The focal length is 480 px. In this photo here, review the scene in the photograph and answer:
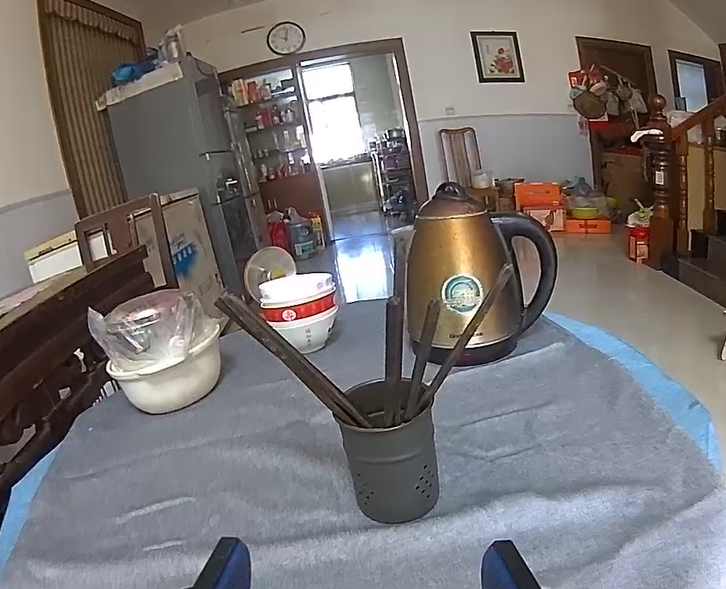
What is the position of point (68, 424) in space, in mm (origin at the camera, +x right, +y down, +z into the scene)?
(-504, 191, 683)

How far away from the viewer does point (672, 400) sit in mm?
451

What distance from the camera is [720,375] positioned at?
155.1 cm

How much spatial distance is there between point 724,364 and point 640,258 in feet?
5.358

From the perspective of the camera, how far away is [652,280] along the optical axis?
273.0cm

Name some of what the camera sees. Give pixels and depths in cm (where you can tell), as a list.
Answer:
- chopsticks (395, 353)
- stacked bowls (302, 314): 70.2 cm
- kettle (457, 275): 59.7 cm
- utensil holder (391, 463): 34.6 cm

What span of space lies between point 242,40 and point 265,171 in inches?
57.11

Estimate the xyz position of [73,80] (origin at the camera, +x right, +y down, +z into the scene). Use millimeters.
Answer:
(-1748, -1485, 2400)

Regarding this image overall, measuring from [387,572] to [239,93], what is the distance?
4896mm

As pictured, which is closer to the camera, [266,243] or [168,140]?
[168,140]

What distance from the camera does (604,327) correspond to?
7.012 feet

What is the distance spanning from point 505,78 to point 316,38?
74.11 inches

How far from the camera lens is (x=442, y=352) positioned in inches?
24.61

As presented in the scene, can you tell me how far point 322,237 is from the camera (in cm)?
473.4

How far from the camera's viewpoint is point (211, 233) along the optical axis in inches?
116.36

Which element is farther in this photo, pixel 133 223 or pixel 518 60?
pixel 518 60

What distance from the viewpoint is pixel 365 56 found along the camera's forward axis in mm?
4421

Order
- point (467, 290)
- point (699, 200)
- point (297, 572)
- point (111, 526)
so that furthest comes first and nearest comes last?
point (699, 200) > point (467, 290) > point (111, 526) > point (297, 572)
